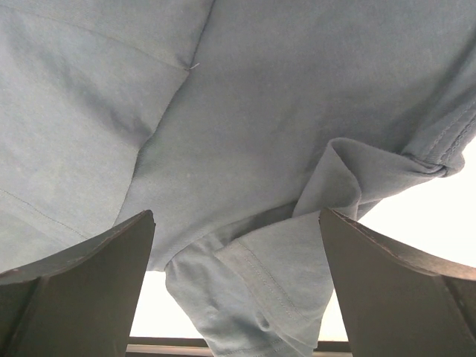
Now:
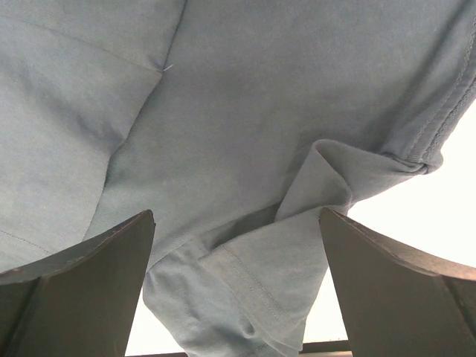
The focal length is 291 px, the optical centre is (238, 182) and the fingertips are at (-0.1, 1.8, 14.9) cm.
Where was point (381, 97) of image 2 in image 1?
[406, 97]
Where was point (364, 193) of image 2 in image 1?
[380, 194]
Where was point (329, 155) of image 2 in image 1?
[346, 154]
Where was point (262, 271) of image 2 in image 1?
[275, 266]
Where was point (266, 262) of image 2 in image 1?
[279, 257]
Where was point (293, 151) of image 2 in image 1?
[313, 149]
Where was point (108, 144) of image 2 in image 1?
[138, 138]
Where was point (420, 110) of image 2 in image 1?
[447, 111]
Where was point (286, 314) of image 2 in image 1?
[298, 311]
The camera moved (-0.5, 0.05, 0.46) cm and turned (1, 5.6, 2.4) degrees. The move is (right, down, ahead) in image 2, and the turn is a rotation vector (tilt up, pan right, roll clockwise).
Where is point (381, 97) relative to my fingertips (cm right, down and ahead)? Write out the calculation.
In image 1: (406, 97)
Lens distortion: small
Without the rotation = (406, 97) rotated by (-1, -5.6, -2.4) degrees = (366, 100)
Shift in x = 366 − 381 = -15 px
Pixels from centre = 366 − 238 = 128 px
Depth = (focal length × move right − pixels from centre × move ahead) / shift = (291 × (-0.5) − 128 × 0.46) / (-15) = (-145.5 − 58.88) / (-15) = -204.38 / (-15) = 13.6 cm
Right of the camera = (x − centre x) × depth / focal length = (381 − 238) × 13.6 / 291 = 6.7 cm
Down from the camera = (y − centre y) × depth / focal length = (97 − 182) × 13.6 / 291 = -4.0 cm
Offset = (right, down, depth) − fingertips = (6.7, -4.0, 13.6) − (-0.1, 1.8, 14.9) = (6.8, -5.8, -1.3) cm
If I closed now, would that point be between the fingertips? no
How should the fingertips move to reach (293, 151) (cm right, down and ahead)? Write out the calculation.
In image 1: (313, 149)
Lens distortion: small
Without the rotation = (313, 149) rotated by (-1, -5.6, -2.4) degrees = (282, 152)
Shift in x = 282 − 293 = -11 px
Pixels from centre = 282 − 238 = 44 px
Depth = (focal length × move right − pixels from centre × move ahead) / shift = (291 × (-0.5) − 44 × 0.46) / (-11) = (-145.5 − 20.24) / (-11) = -165.74 / (-11) = 15.1 cm
Right of the camera = (x − centre x) × depth / focal length = (293 − 238) × 15.1 / 291 = 2.9 cm
Down from the camera = (y − centre y) × depth / focal length = (151 − 182) × 15.1 / 291 = -1.6 cm
Offset = (right, down, depth) − fingertips = (2.9, -1.6, 15.1) − (-0.1, 1.8, 14.9) = (3.0, -3.4, 0.2) cm
If I closed now, would that point be between the fingertips? no
